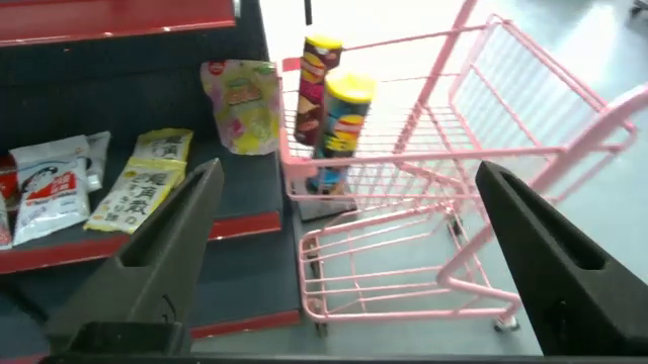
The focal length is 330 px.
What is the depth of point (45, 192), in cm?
67.1
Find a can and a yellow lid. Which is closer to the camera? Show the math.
Can: pixel (322, 47), depth ≈ 49.9 cm
Yellow lid: pixel (349, 86), depth ≈ 41.1 cm
Comparison: 41.1 < 49.9
Answer: yellow lid
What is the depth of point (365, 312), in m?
1.03
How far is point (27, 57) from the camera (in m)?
0.67
